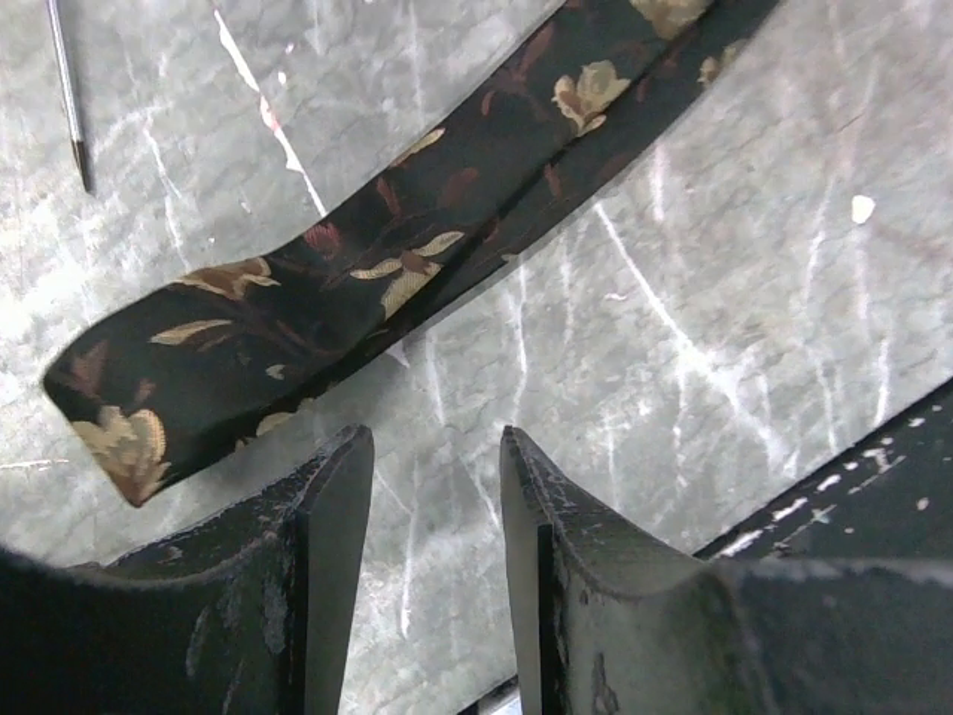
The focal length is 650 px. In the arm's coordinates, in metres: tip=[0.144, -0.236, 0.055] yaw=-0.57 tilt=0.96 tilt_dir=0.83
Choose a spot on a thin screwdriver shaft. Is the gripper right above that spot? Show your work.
Thin screwdriver shaft: pixel (78, 134)
Spot straight below the gripper: (402, 426)
Error right in the image ~ -0.092 m
Error up in the image ~ 0.079 m
Image right, in the arm's axes = (cos(yaw), sin(yaw)) = (cos(-0.57), sin(-0.57)) = (0.842, -0.540)
Image up, in the arm's axes = (-sin(yaw), cos(yaw)) = (0.540, 0.842)
Move = error right * image right + error up * image up = -0.092 * (0.842, -0.540) + 0.079 * (0.540, 0.842) = (-0.035, 0.116) m
New position = tip + move = (0.144, -0.236) + (-0.035, 0.116) = (0.109, -0.120) m
Distance to move = sqrt((-0.035)**2 + 0.116**2) = 0.121 m
Lined up (within 0.02 m)? 0.121 >= 0.02, so no
